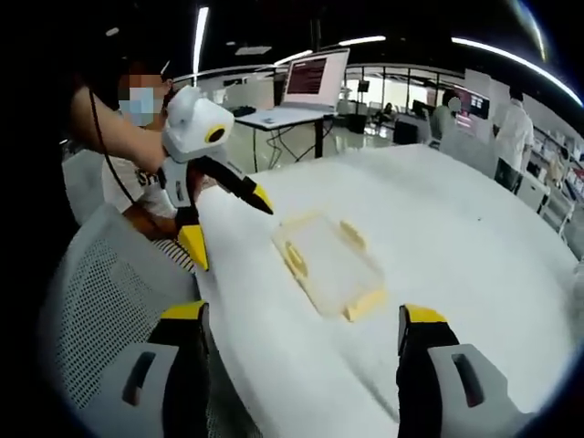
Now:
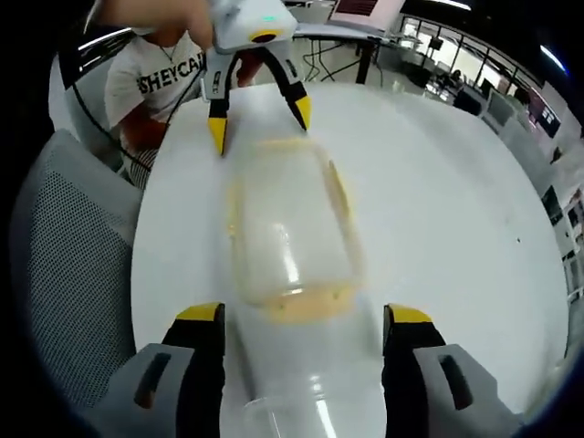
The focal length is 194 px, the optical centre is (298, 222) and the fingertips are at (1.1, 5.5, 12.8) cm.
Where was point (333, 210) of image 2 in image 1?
[349, 249]
